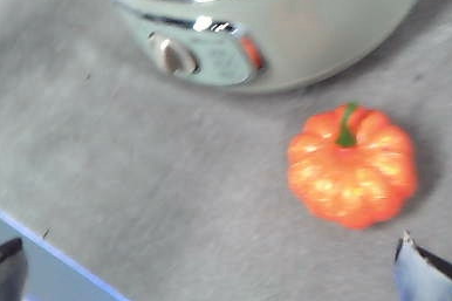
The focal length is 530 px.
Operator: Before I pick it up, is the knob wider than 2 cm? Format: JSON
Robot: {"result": true}
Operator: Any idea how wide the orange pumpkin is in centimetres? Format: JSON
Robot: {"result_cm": 8.1}
